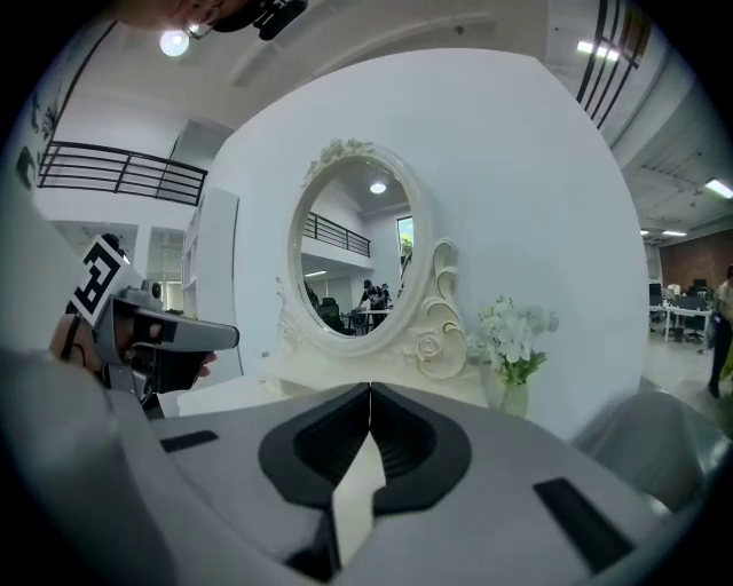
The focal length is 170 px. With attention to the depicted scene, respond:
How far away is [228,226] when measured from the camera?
3.118 feet

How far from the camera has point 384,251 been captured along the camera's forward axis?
0.470 meters

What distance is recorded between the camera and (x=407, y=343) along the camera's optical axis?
402 mm

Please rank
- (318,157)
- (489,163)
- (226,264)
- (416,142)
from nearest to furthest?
(489,163)
(416,142)
(318,157)
(226,264)

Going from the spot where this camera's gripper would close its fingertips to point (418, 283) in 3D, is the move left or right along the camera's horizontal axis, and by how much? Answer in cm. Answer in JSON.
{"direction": "right", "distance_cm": 11.8}

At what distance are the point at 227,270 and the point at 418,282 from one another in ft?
3.938

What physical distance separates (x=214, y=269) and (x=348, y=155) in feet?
3.446

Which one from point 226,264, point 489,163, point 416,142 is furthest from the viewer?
point 226,264

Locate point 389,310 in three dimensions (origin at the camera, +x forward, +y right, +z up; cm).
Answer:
(44.7, 5.5, -4.1)

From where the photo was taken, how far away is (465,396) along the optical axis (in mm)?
294

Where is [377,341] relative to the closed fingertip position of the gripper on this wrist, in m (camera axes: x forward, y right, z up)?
(0.325, 0.029, -0.066)

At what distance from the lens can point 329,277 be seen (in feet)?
1.896

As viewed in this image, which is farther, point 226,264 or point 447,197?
point 226,264

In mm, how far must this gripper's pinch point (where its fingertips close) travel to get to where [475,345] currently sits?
275

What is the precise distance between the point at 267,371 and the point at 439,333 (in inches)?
21.86

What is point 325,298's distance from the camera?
585 millimetres

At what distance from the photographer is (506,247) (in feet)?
1.041

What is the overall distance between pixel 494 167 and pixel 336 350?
658 millimetres

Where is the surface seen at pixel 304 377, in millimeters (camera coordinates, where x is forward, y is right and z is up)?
(477, -195, -248)

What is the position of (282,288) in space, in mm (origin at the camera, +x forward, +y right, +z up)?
(629, -334, 23)

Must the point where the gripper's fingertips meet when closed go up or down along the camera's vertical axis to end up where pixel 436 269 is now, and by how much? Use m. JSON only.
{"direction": "up", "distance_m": 0.109}

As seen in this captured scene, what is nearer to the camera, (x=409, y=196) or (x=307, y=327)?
(x=409, y=196)

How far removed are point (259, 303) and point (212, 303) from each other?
0.437 metres

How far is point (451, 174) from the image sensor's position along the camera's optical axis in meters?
0.358

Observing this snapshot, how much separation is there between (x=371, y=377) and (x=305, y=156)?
874 mm

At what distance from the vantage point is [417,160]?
1.288 ft
